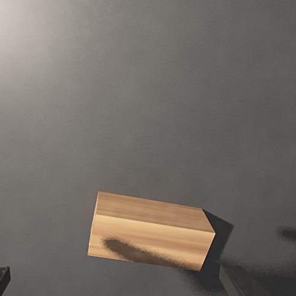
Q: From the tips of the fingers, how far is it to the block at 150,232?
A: approx. 0.055 meters
